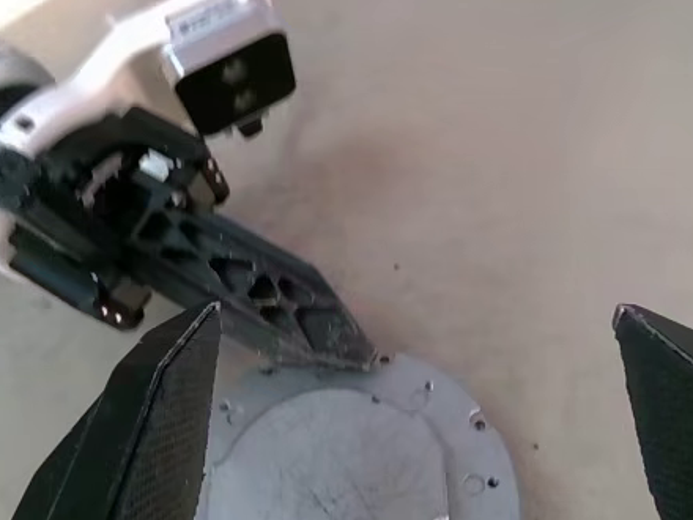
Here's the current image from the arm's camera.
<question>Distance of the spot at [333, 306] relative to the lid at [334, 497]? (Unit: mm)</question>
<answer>50 mm.</answer>
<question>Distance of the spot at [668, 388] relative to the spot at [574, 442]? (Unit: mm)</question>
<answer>109 mm.</answer>
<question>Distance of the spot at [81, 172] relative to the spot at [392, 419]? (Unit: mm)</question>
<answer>109 mm.</answer>
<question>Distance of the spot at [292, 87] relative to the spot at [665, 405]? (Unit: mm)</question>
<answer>164 mm.</answer>
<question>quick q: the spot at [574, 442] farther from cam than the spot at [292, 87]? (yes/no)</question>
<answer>No.</answer>
